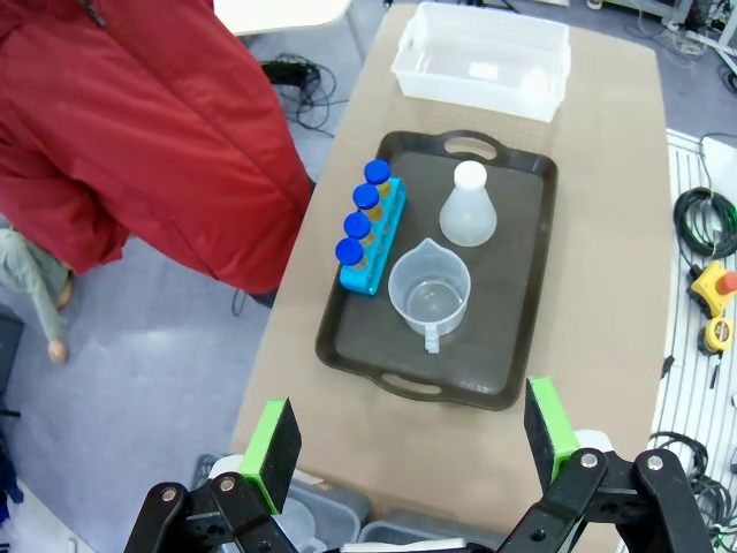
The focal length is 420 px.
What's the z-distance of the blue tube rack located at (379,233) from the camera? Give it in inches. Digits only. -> 22.7
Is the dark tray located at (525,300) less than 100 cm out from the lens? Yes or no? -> Yes
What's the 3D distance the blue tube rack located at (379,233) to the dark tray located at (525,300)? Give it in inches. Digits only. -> 8.9
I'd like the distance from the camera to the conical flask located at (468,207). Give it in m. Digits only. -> 0.518
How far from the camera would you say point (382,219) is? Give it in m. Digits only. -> 0.580
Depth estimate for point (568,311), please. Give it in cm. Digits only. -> 55.2
